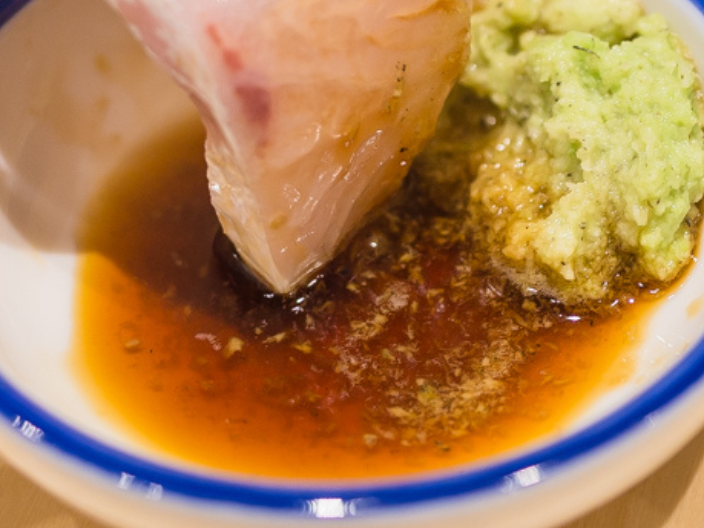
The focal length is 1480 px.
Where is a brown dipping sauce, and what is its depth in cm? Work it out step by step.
Location: (327, 341)
Edge pixels: (78, 304), (626, 369)
Size in pixels = √((626 - 78)² + (369 - 304)²) = 552 px
Physical size ≈ 6.3 cm
Distance = focal length · physical size / size in pixels = 1480 · 6.3 / 552 = 16.9 cm
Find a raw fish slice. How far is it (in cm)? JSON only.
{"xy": [269, 14], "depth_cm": 14.9}
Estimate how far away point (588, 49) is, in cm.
17.1
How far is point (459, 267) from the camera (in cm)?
17.8
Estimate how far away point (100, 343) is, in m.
0.17
